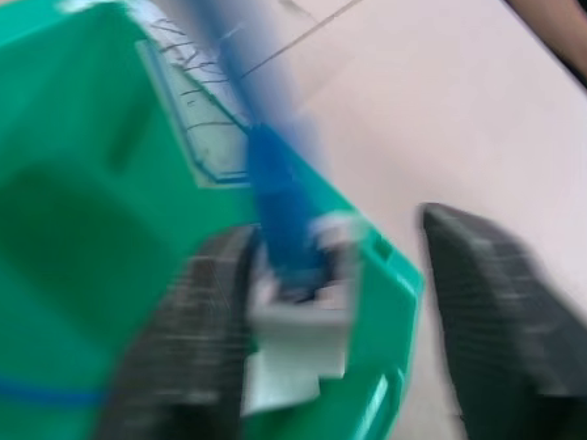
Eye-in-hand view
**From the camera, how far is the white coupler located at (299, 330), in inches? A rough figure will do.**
4

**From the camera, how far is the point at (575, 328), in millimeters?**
66

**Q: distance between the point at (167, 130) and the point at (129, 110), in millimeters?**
16

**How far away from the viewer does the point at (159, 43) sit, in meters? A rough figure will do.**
0.16

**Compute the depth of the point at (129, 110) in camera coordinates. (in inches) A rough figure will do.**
7

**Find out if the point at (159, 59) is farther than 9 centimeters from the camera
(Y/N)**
Y

